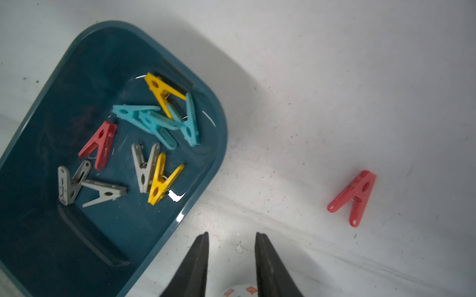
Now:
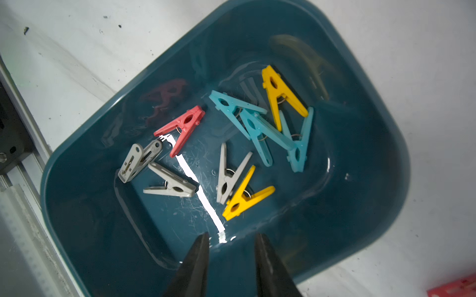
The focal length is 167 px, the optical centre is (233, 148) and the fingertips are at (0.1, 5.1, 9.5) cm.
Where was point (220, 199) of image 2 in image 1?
[142, 189]
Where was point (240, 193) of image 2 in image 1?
[156, 178]
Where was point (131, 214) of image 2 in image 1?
[82, 233]
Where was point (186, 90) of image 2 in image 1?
[94, 112]
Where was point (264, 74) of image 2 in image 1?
[147, 80]
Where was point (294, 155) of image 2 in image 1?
[186, 133]
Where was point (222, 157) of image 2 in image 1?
[135, 155]
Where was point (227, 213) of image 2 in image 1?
[151, 199]
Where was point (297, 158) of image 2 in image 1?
[190, 135]
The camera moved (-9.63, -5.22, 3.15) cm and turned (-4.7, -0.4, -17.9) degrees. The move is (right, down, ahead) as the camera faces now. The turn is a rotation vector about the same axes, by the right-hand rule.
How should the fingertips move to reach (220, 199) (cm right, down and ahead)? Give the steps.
Same point in image 1: (142, 189)
Lens distortion: small
Corrected for the turn = (142, 189) rotated by (4.7, 0.4, 17.9) degrees = (138, 146)
Disparity in x = 138 - 220 = -82 px
Pixels from centre = 138 - 233 = -95 px
Depth = (focal length * move right - pixels from centre * move ahead) / disparity = (167 * (-9.63) - (-95) * 3.15) / (-82) = (-1608.21 - (-299.25)) / (-82) = -1308.96 / (-82) = 16.0 cm
Right of the camera ~ -1.3 cm
Down from the camera ~ 4.6 cm
From the fingertips = (right, down, depth) - fingertips = (-1.3, 4.6, 16.0) - (0.1, 5.1, 9.5) = (-1.4, -0.5, 6.5) cm
Between the fingers? no
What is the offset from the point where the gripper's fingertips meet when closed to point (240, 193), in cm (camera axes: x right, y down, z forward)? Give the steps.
Same point in image 1: (156, 178)
Lens distortion: small
Corrected for the turn = (156, 178) rotated by (4.7, 0.4, 17.9) degrees = (154, 140)
Disparity in x = 154 - 240 = -86 px
Pixels from centre = 154 - 233 = -79 px
Depth = (focal length * move right - pixels from centre * move ahead) / disparity = (167 * (-9.63) - (-79) * 3.15) / (-86) = (-1608.21 - (-248.85)) / (-86) = -1359.36 / (-86) = 15.8 cm
Right of the camera ~ 0.6 cm
Down from the camera ~ 4.0 cm
From the fingertips = (right, down, depth) - fingertips = (0.6, 4.0, 15.8) - (0.1, 5.1, 9.5) = (0.5, -1.1, 6.3) cm
Between the fingers? no
